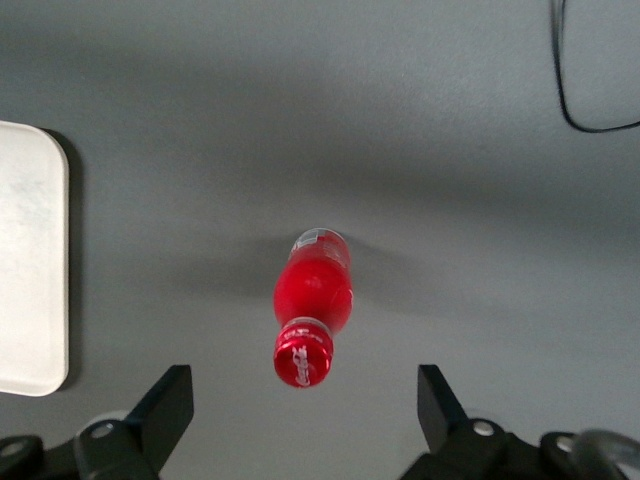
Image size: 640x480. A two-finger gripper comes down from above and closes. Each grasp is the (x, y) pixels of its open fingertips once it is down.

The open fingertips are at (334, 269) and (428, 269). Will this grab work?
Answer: No

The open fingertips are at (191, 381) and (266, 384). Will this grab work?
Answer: No

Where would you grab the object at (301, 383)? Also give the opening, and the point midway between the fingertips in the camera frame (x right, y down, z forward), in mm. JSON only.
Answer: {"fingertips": [[260, 325], [353, 338]], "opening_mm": 48, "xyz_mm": [-9, 47, 200]}

